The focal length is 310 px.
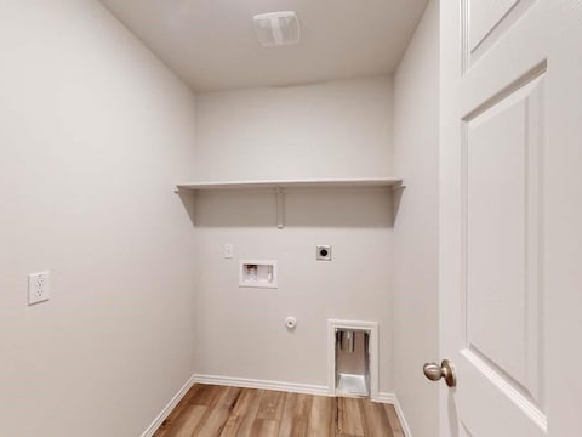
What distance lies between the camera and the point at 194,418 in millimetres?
2047

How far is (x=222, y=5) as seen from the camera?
1534 mm

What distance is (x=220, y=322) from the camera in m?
2.48

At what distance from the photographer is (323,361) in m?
2.34

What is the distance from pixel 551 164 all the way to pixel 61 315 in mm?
1637

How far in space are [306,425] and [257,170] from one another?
1.78m

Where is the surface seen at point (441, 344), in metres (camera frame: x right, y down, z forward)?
(0.42, 0.35, 0.88)

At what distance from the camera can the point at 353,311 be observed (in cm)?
231

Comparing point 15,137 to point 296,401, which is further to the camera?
point 296,401

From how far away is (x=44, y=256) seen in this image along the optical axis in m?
1.21

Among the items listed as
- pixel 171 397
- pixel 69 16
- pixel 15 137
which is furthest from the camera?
pixel 171 397

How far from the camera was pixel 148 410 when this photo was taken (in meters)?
1.87

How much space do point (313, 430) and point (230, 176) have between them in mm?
1833

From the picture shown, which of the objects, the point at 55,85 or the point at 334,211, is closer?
the point at 55,85

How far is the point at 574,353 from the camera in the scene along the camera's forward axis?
420 mm

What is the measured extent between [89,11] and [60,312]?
1354 millimetres

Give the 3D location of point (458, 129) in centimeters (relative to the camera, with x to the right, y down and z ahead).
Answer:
(41, -22, 77)

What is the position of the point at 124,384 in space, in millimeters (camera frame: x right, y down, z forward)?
(-896, 888, 1667)

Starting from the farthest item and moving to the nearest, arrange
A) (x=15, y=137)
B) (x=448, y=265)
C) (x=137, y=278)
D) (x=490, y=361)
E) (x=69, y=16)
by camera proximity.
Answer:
(x=137, y=278), (x=69, y=16), (x=15, y=137), (x=448, y=265), (x=490, y=361)

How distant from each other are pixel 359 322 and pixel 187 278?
4.36 ft

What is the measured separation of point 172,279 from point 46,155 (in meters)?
1.17

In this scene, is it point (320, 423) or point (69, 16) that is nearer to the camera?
point (69, 16)

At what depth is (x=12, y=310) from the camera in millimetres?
1087
